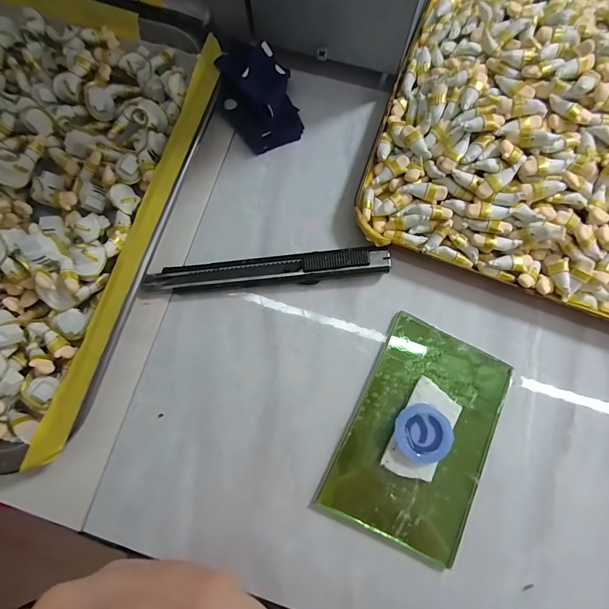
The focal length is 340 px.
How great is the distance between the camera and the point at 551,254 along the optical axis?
0.582ft

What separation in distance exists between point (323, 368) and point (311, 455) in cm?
4.5

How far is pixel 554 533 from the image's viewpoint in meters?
0.165

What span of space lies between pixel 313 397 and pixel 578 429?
0.136 meters

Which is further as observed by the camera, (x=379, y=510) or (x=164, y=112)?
(x=164, y=112)

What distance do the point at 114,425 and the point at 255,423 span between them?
0.245ft

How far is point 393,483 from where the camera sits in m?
0.166

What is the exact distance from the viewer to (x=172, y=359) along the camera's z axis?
0.610ft

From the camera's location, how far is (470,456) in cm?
16.8

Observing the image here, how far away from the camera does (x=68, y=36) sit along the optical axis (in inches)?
7.90

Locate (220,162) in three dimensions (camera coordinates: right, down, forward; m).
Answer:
(-0.050, -0.085, 0.204)

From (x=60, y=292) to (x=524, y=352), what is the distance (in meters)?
0.238

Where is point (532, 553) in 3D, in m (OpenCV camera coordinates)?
(0.110, 0.120, 0.163)

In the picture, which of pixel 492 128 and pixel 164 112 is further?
pixel 164 112

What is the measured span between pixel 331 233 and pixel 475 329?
95 millimetres

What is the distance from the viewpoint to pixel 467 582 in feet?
0.530

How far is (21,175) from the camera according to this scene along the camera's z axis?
0.577 feet

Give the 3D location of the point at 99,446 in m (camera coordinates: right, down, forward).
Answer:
(-0.107, 0.074, 0.177)

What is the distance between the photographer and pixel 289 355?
0.183 metres

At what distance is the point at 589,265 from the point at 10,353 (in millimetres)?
288
